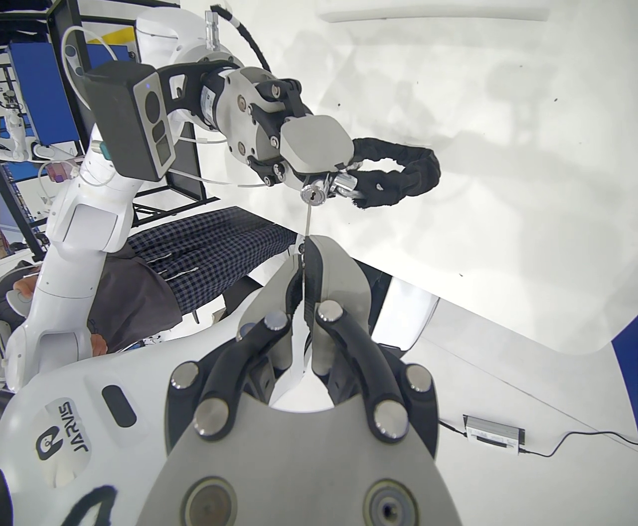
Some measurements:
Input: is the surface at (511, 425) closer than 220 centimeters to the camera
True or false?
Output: true
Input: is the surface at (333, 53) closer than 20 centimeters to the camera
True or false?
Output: false
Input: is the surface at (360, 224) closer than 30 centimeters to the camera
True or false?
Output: false
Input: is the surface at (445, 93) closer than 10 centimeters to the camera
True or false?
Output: false
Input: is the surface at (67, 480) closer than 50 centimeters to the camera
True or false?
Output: true
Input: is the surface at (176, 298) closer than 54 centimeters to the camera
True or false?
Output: false
